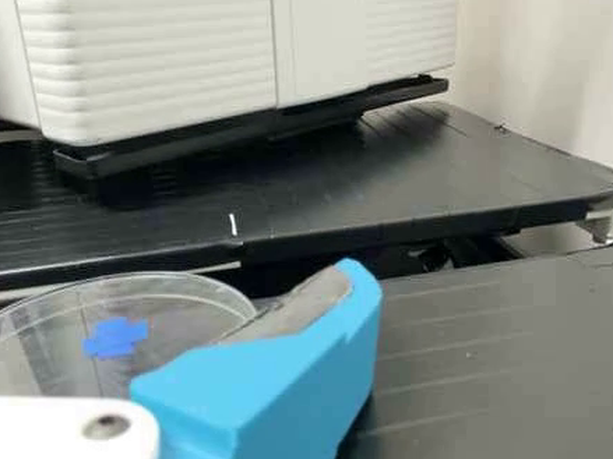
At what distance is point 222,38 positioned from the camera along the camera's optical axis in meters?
0.331

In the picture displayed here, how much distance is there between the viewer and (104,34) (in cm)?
28.8

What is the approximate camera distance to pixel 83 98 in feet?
0.957

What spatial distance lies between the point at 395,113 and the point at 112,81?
25.9cm

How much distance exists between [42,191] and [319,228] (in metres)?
0.179

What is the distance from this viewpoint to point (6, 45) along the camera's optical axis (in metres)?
0.320

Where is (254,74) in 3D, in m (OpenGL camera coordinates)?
(-0.030, 0.091, -0.352)

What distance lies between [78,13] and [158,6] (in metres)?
0.040

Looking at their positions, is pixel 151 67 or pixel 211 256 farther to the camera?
pixel 151 67

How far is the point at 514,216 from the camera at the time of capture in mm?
301

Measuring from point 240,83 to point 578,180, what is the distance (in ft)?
0.633

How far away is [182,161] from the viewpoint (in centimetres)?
39.5

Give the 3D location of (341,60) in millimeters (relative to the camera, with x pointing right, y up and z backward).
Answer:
(23, 112, -397)

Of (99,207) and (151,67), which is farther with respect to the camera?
(99,207)

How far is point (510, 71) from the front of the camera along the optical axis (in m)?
0.478

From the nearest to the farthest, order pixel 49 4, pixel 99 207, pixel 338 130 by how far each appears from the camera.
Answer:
1. pixel 49 4
2. pixel 99 207
3. pixel 338 130

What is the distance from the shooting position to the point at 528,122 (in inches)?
18.37

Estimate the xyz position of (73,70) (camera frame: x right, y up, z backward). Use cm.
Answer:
(-11.0, 7.6, -28.6)

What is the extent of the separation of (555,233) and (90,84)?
26.3cm

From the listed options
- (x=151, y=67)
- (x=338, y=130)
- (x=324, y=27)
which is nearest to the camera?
(x=151, y=67)

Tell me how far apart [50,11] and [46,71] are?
3.0 centimetres

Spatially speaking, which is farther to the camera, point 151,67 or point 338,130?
point 338,130

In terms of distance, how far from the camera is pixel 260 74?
1.166 ft
